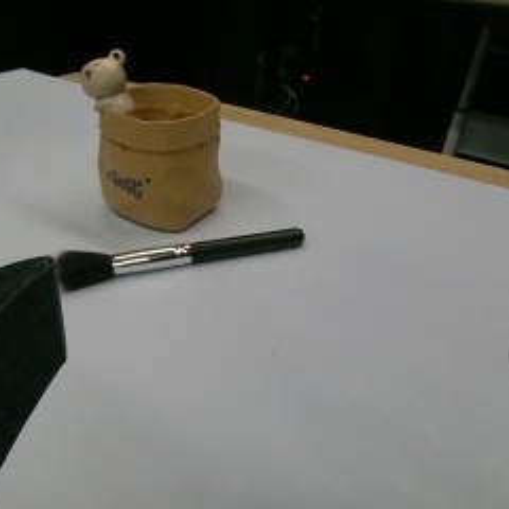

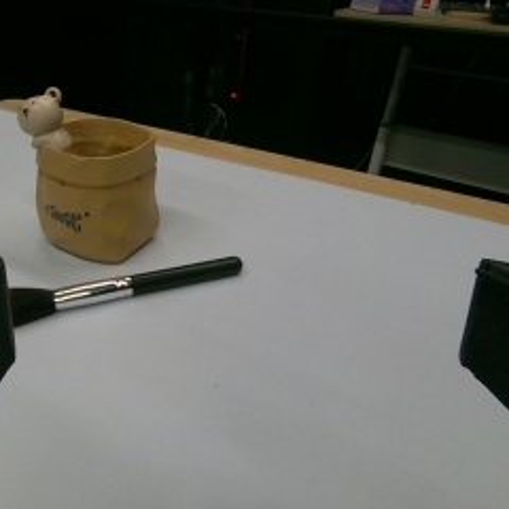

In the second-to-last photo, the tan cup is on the left.
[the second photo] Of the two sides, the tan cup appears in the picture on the left.
